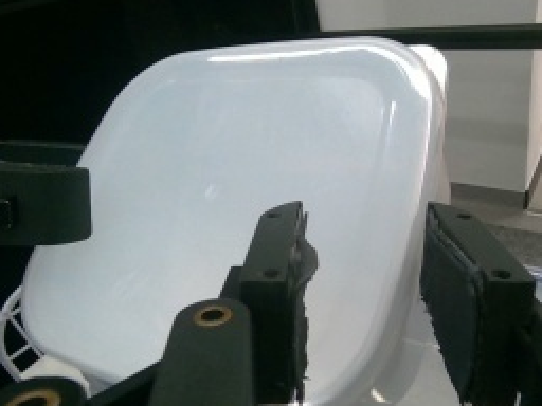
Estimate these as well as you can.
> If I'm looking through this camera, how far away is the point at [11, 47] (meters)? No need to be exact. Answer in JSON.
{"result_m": 1.06}
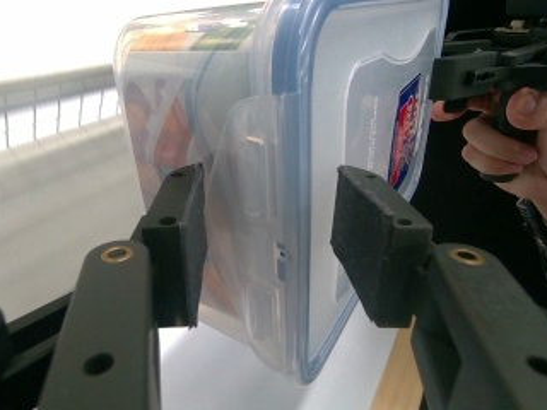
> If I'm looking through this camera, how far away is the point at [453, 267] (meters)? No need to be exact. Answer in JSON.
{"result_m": 0.08}
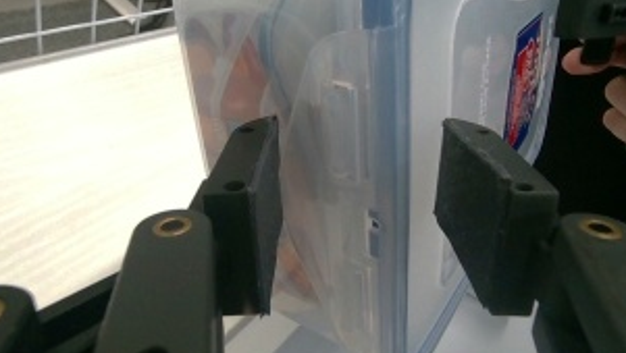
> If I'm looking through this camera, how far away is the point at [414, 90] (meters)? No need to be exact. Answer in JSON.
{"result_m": 0.12}
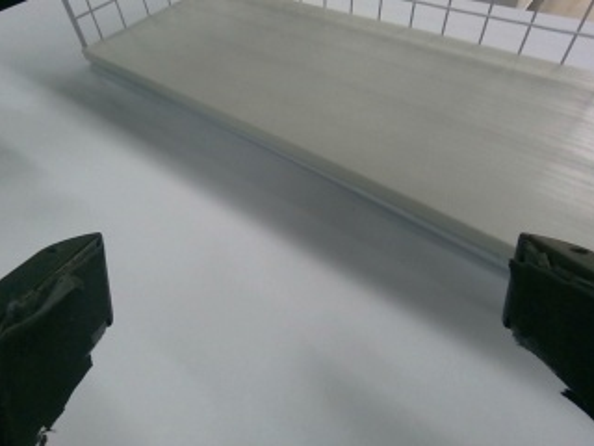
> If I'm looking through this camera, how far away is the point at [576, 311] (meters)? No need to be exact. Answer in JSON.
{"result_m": 0.07}
